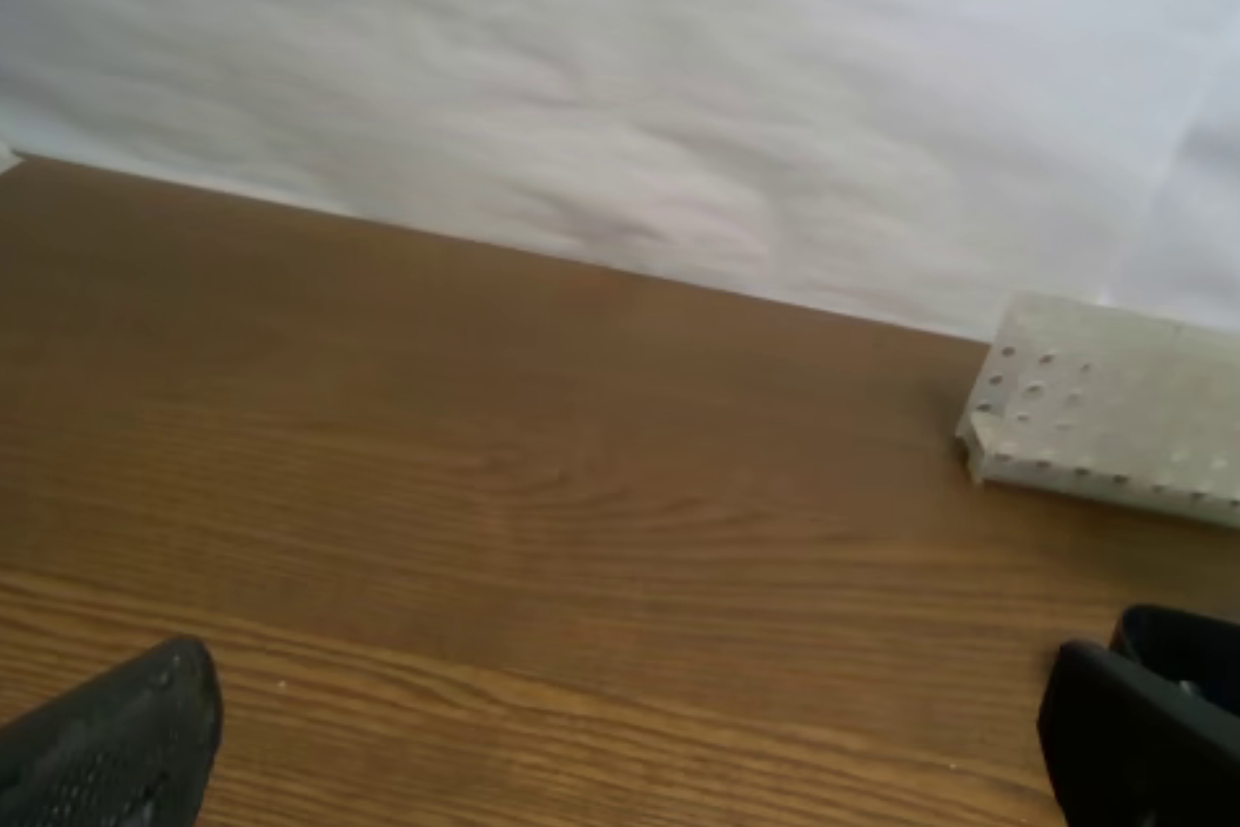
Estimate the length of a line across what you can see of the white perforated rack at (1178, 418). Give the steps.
Real size ~ 10.5 cm
Edge pixels: (1150, 508), (1186, 323)
Apparent size = sqrt((1186 - 1150)**2 + (508 - 323)**2) = 188 px
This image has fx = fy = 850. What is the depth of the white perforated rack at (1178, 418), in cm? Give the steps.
Distance from the camera = focal length * real size / apparent size = 850 * 10.5 / 188 = 47.5 cm
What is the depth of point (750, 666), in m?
0.33
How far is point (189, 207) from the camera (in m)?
0.61
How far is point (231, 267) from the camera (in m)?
0.55
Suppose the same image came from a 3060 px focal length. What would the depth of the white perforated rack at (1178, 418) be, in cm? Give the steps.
Distance from the camera = focal length * real size / apparent size = 3060 * 10.5 / 188 = 170.9 cm
